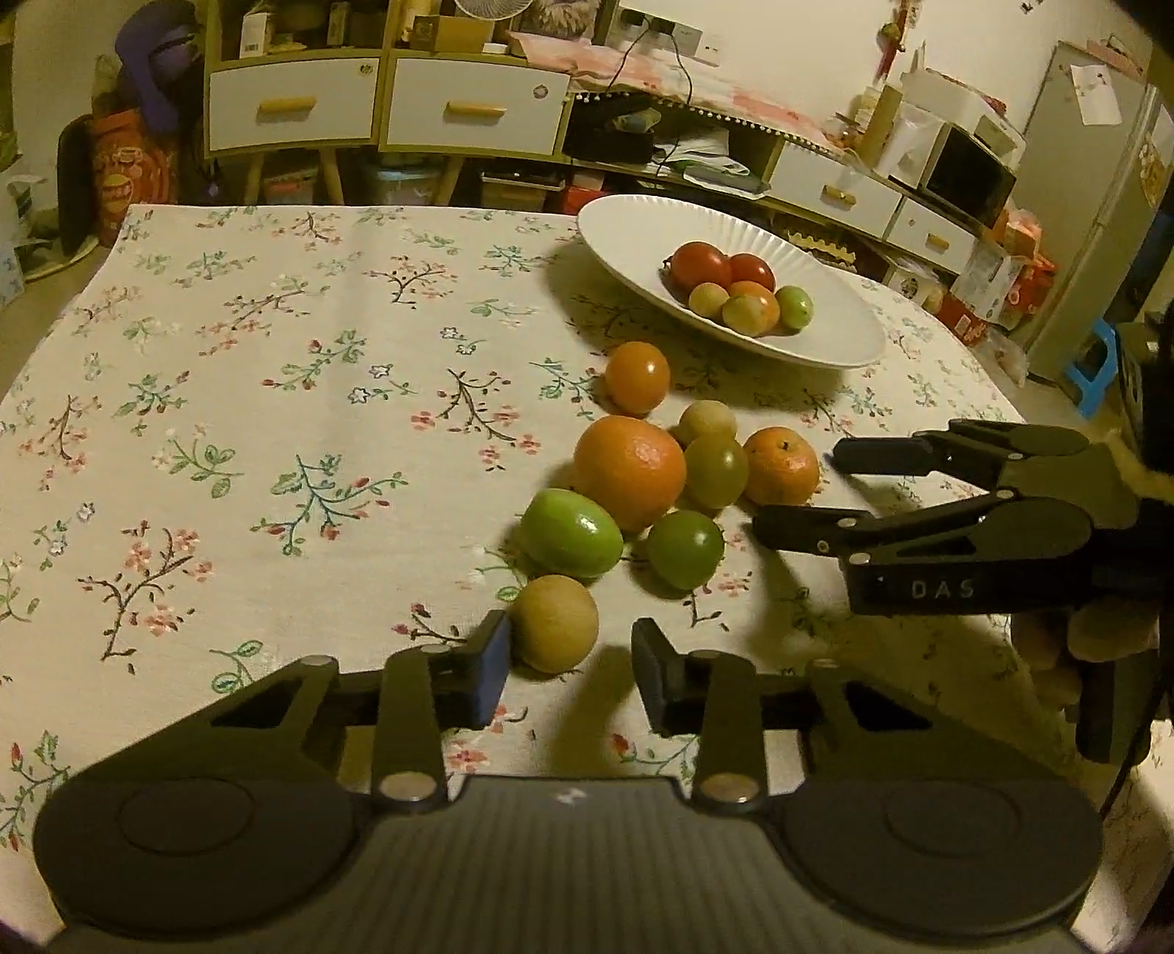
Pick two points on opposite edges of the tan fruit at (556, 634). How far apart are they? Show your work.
True span ~ 2.9 cm
Opposite edges: (547, 576), (562, 673)
Span in pixels = sqrt((562 - 547)**2 + (673 - 576)**2) = 98 px
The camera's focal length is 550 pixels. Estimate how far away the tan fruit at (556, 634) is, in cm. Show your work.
Distance from the camera = focal length * true span / span in pixels = 550 * 2.9 / 98 = 16.3 cm
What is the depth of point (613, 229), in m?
0.320
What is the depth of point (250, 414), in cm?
19.4
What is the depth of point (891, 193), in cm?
117.2
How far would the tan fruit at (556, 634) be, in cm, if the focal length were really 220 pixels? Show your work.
Distance from the camera = focal length * true span / span in pixels = 220 * 2.9 / 98 = 6.5 cm
